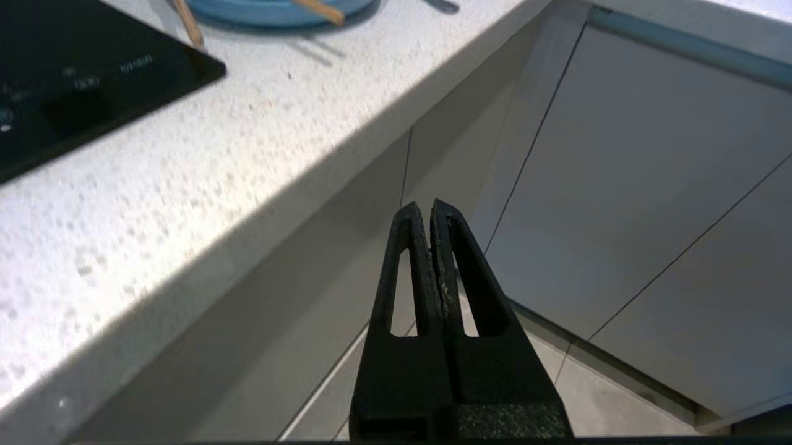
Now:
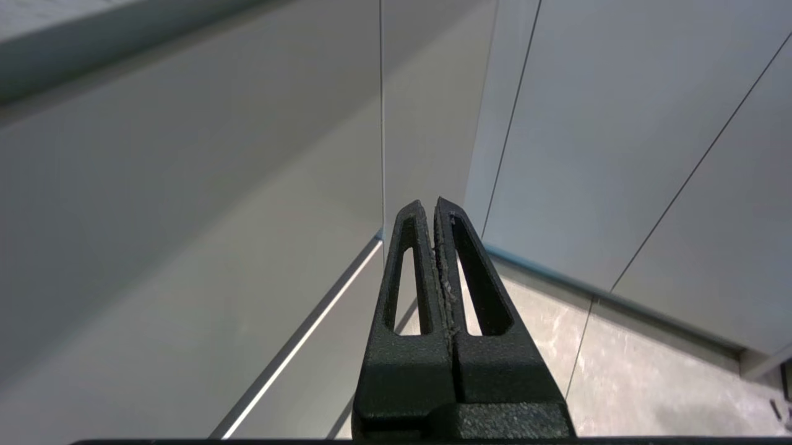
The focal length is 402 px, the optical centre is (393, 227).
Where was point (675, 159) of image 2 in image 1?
[660, 245]
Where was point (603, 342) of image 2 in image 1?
[576, 383]
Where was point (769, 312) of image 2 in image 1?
[726, 382]
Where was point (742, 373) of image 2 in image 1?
[696, 426]
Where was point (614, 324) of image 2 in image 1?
[588, 367]
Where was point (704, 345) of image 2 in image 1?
[667, 395]
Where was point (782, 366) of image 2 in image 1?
[732, 426]
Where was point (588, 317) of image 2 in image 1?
[564, 358]
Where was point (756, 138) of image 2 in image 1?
[732, 243]
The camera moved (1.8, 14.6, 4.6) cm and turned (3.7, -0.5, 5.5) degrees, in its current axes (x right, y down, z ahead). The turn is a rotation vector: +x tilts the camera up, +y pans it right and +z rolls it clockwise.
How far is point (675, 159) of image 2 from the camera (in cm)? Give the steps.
Match in image 1: (660, 245)
Lens distortion: small
Corrected for the turn = (660, 245) rotated by (-3.7, 0.5, -5.5) degrees = (668, 245)
Disparity in y = 245 − 159 = 86 px
Pixels from centre = 245 − 227 = 18 px
Depth = (focal length × move down − pixels from centre × move ahead) ÷ disparity = (402 × 14.6 − 18 × 4.6) ÷ 86 = (5869.2 − 82.8) ÷ 86 = 5786.4 ÷ 86 = 67.3 cm
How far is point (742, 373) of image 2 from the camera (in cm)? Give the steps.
Match in image 1: (696, 426)
Lens distortion: small
Corrected for the turn = (696, 426) rotated by (-3.7, 0.5, -5.5) degrees = (731, 429)
Disparity in y = 429 − 373 = 56 px
Pixels from centre = 429 − 227 = 202 px
Depth = (focal length × move down − pixels from centre × move ahead) ÷ disparity = (402 × 14.6 − 202 × 4.6) ÷ 56 = (5869.2 − 929.2) ÷ 56 = 4940 ÷ 56 = 88.2 cm
